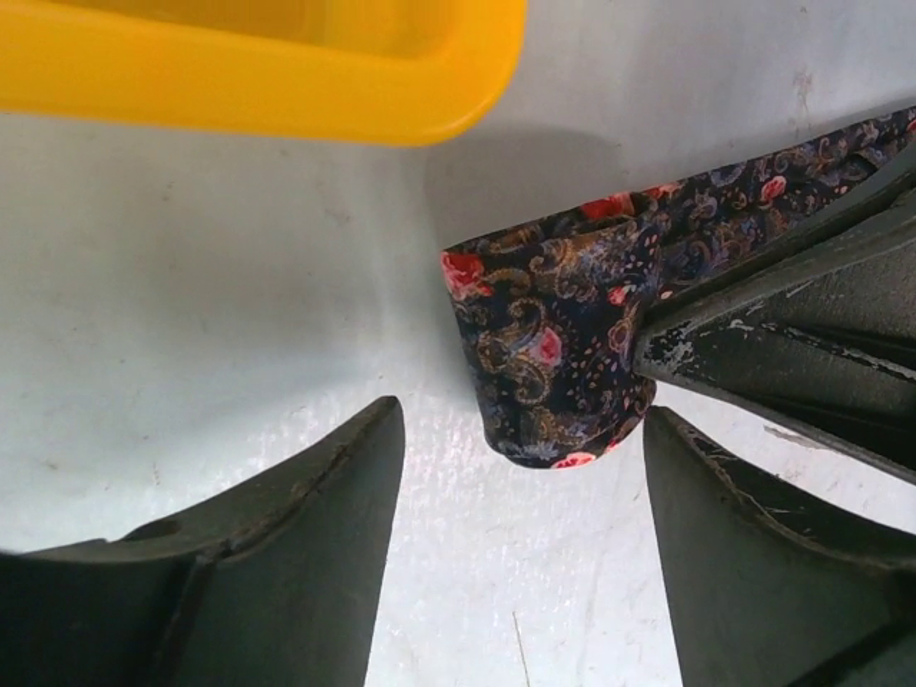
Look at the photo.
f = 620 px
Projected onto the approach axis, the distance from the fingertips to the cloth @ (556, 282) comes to 0.02 metres.
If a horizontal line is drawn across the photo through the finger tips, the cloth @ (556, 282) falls above it.
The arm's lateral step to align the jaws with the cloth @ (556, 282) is 0.01 metres to the right.
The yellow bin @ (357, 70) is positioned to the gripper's left.
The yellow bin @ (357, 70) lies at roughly 0.08 metres from the camera.
